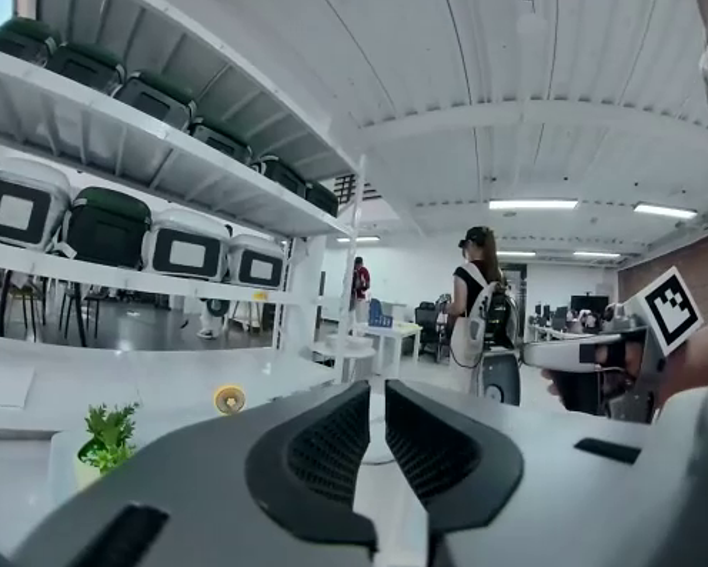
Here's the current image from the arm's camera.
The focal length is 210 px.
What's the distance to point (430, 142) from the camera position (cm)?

That's 213.7 cm.

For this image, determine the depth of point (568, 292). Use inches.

About 160.5 in from the camera.

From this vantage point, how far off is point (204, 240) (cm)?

Looks like 71.7 cm.

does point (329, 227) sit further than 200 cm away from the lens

No.

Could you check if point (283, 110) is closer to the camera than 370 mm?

No.

